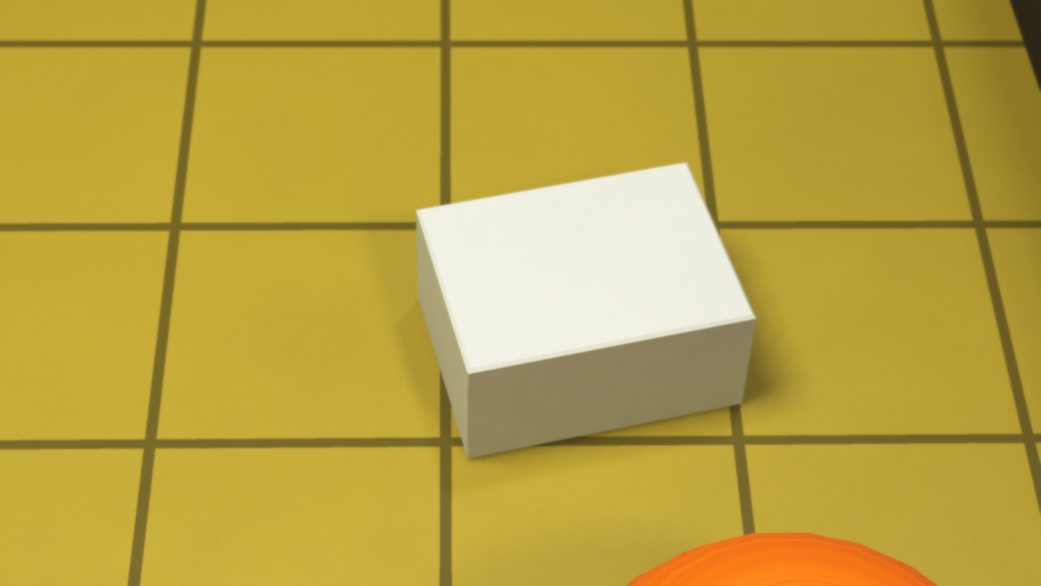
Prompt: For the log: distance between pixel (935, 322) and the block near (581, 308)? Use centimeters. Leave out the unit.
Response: 7.0

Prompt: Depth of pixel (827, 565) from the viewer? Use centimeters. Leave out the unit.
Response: 25.8

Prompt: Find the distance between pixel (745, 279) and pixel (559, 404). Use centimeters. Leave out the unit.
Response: 5.1

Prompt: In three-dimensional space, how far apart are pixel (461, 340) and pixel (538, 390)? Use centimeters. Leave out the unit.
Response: 1.5

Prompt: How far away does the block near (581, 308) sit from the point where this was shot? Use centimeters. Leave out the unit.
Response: 32.9

